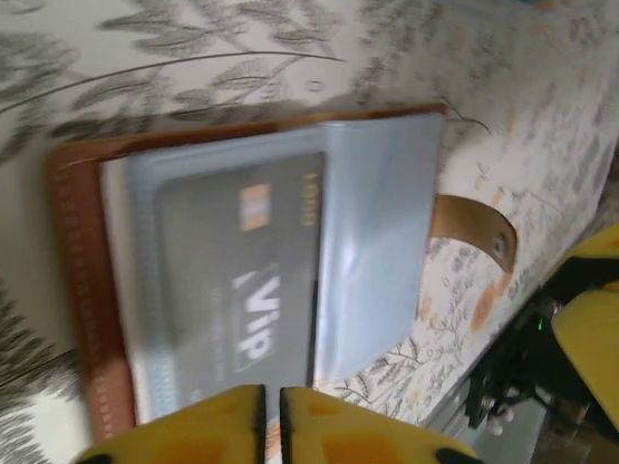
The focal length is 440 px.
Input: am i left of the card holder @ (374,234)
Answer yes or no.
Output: Yes
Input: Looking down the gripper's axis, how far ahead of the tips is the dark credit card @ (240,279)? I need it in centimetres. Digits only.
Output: 2.8
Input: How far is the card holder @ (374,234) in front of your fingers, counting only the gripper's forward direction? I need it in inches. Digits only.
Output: 2.9
